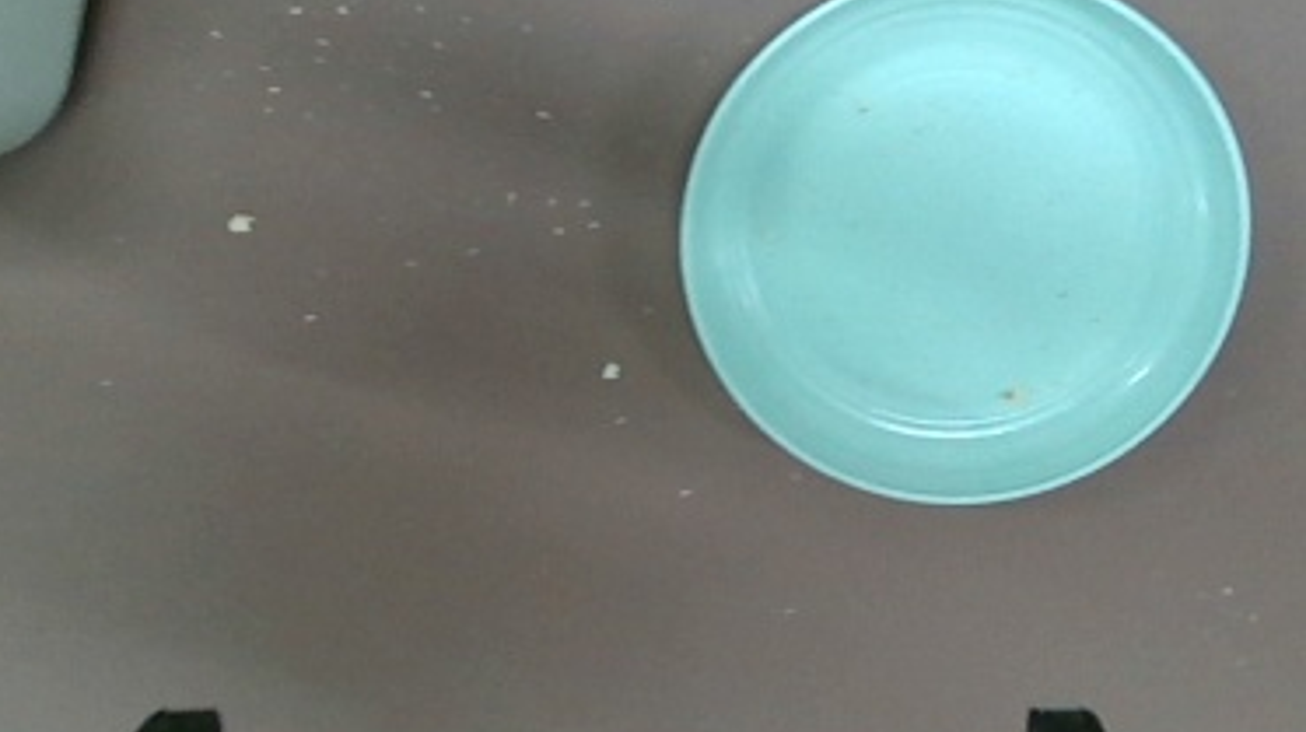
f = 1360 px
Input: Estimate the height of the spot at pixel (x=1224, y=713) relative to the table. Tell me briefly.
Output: The spot at pixel (x=1224, y=713) is 0.0 centimetres above the table.
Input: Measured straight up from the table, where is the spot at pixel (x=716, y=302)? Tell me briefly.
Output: The spot at pixel (x=716, y=302) is 1.5 centimetres above the table.
